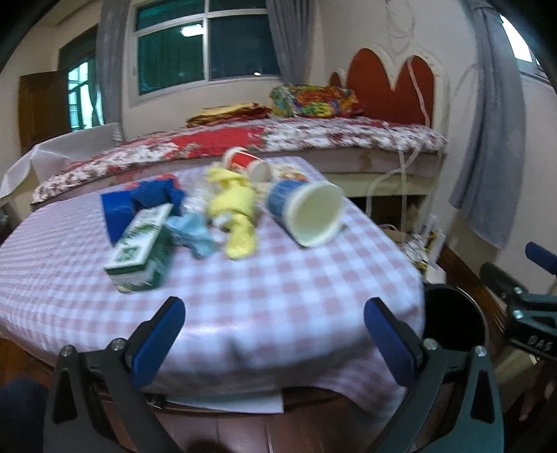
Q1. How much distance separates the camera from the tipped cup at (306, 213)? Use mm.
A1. Approx. 221 mm.

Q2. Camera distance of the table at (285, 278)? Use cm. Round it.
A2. Approx. 20 cm.

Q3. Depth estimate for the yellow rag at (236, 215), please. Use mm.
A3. Approx. 252 mm.

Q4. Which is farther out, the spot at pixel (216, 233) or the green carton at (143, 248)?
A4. The spot at pixel (216, 233).

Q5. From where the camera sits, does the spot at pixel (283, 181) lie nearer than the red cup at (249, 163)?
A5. Yes.

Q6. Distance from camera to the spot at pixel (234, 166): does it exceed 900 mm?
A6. No.

